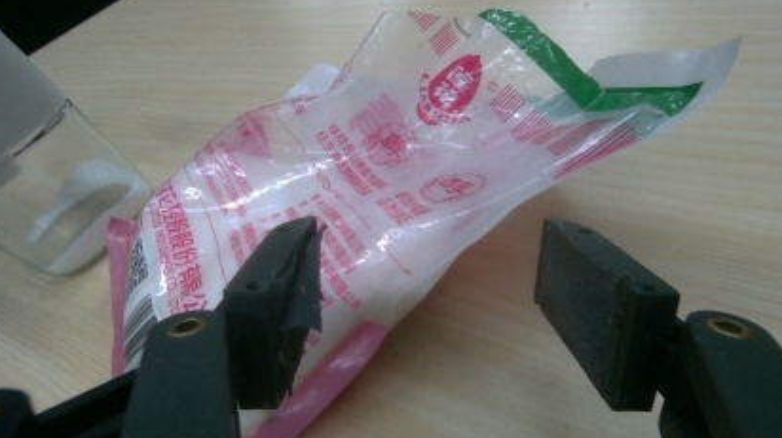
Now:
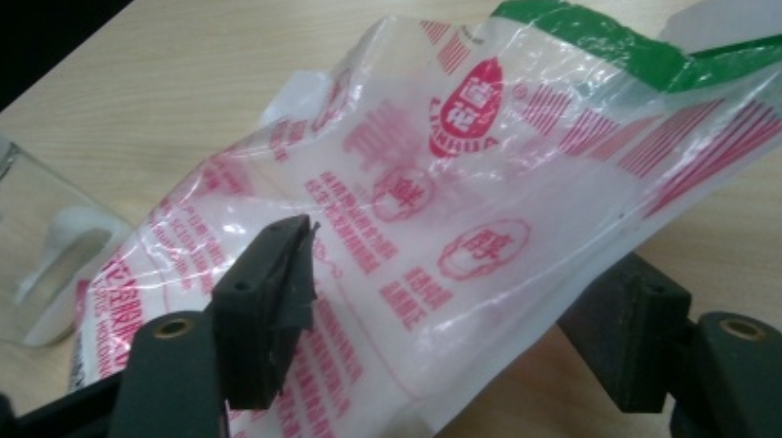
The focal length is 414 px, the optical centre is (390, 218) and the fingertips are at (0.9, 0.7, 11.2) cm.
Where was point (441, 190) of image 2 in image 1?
[423, 148]
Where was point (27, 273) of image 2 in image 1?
[41, 214]
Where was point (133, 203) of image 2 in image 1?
[149, 164]
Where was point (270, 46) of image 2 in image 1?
[279, 44]
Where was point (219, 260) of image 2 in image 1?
[247, 191]
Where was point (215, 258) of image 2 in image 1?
[244, 189]
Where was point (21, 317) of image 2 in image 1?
[39, 253]
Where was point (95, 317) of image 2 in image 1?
[154, 227]
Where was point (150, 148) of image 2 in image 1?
[162, 121]
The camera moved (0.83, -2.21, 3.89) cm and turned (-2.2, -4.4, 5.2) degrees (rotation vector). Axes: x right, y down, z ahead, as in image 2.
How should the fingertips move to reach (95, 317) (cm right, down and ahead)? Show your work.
In image 1: (154, 227)
Lens distortion: small
With the camera's turn undone = (154, 227) rotated by (2.2, 4.4, -5.2) degrees = (196, 230)
Parallax in x = 196 - 95 = 101 px
Pixels from centre = 196 - 390 = -194 px
Depth = (focal length × move right - pixels from centre × move ahead) / parallax = (414 × 0.83 - (-194) × 3.89) / 101 = (343.62 - (-754.66)) / 101 = 1098.28 / 101 = 10.9 cm
Right of the camera = (x - centre x) × depth / focal length = (95 - 390) × 10.9 / 414 = -7.8 cm
Down from the camera = (y - centre y) × depth / focal length = (317 - 218) × 10.9 / 414 = 2.6 cm
From the fingertips = (right, down, depth) - fingertips = (-7.8, 2.6, 10.9) - (0.9, 0.7, 11.2) = (-8.7, 1.9, -0.3) cm
Would the fingertips close on that exact spot? no
